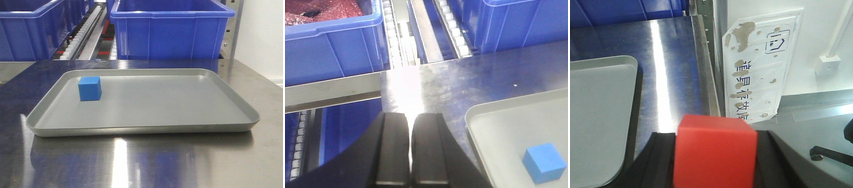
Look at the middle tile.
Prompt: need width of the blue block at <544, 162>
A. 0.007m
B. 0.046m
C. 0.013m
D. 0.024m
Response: B

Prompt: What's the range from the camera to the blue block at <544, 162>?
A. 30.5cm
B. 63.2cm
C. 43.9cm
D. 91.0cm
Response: A

